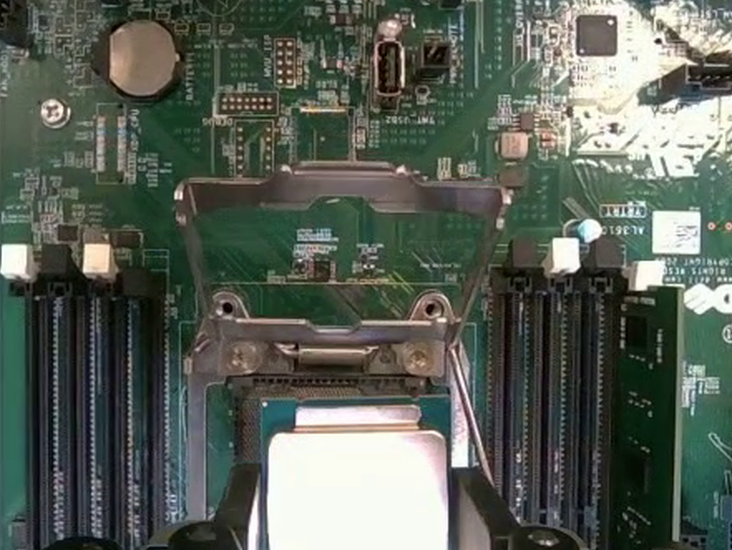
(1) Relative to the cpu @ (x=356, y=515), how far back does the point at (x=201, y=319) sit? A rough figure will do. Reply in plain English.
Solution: Just about 39 millimeters.
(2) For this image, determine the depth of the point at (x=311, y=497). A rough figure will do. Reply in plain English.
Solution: Looks like 135 millimeters.
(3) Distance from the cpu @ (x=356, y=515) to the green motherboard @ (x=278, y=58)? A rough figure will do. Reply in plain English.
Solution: ~118 millimeters
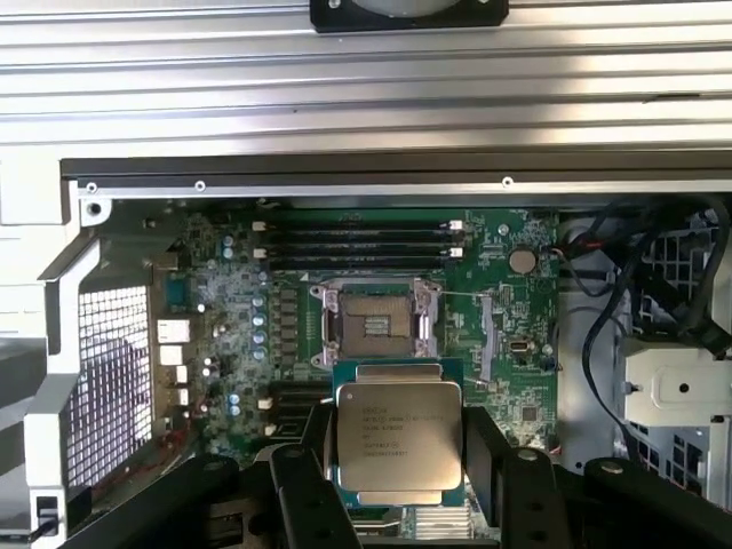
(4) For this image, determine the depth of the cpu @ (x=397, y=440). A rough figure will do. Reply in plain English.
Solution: Looks like 137 millimeters.
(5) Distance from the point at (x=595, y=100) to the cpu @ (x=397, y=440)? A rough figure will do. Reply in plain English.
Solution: ~353 millimeters
